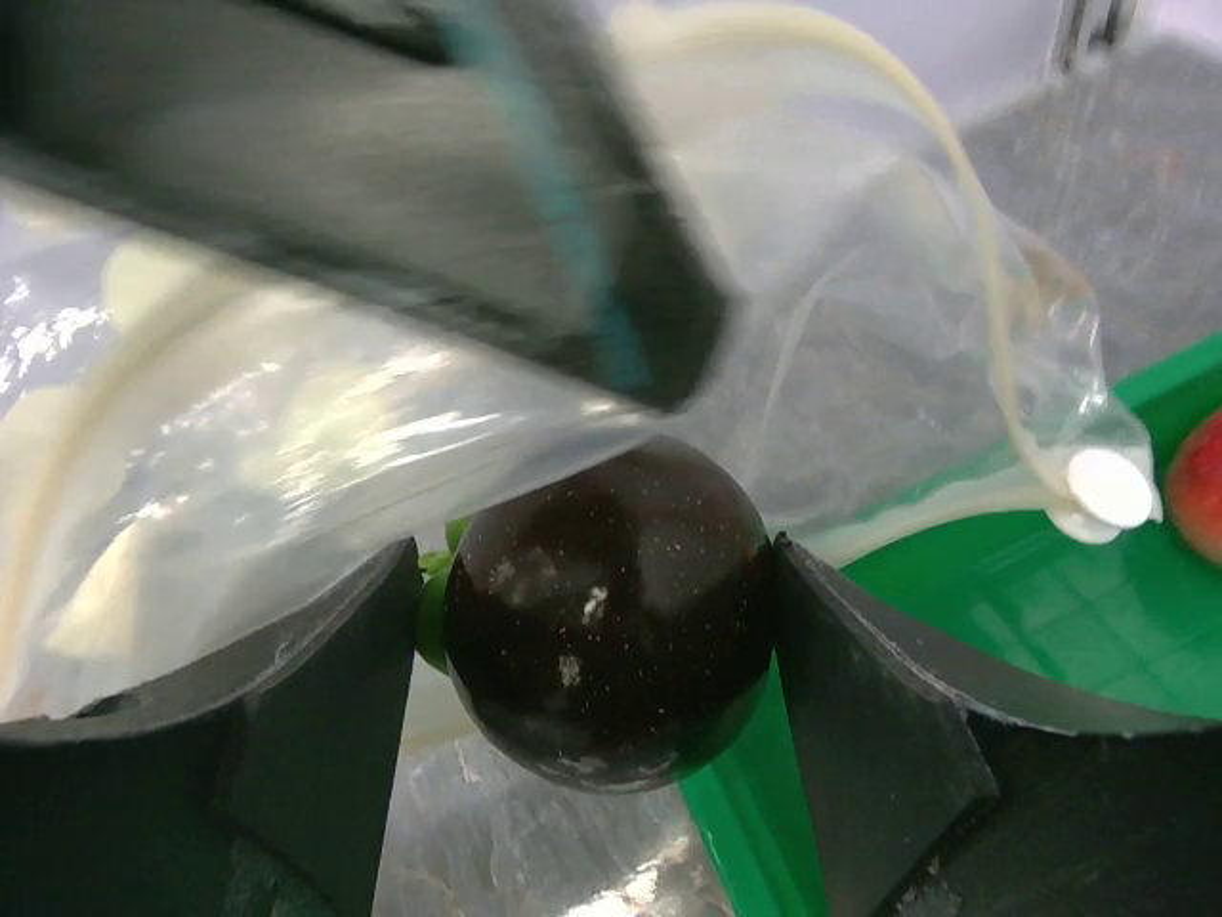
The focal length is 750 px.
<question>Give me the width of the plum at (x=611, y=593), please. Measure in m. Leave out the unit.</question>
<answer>0.059</answer>
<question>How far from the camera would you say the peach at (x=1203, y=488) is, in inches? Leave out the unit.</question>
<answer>9.6</answer>
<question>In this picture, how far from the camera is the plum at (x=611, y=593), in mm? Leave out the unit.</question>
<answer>115</answer>
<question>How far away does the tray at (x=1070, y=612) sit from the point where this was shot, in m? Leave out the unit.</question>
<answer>0.270</answer>
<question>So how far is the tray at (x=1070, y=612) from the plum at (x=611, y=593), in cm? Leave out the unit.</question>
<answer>23.2</answer>
